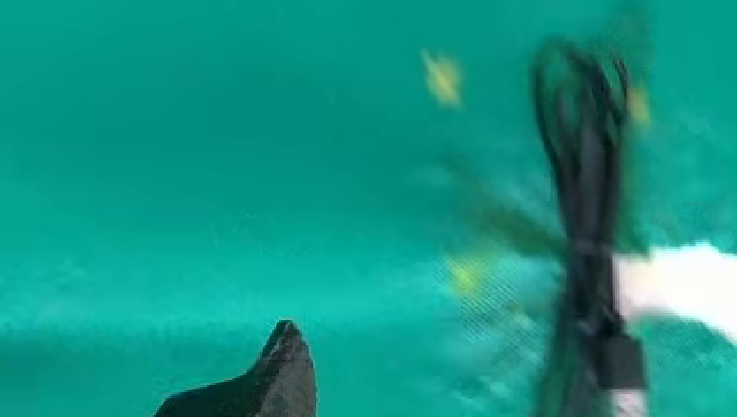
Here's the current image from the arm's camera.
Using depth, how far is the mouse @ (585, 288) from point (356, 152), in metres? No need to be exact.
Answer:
Roughly 0.09 m in a straight line.
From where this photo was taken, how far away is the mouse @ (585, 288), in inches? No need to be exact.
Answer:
10 in.
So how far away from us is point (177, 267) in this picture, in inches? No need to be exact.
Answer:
Approximately 10 in.
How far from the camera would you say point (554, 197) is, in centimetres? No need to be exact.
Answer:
Depth: 26 cm.
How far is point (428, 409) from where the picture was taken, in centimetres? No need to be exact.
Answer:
25 cm, roughly.
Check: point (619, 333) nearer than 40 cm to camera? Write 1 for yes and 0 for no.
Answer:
1
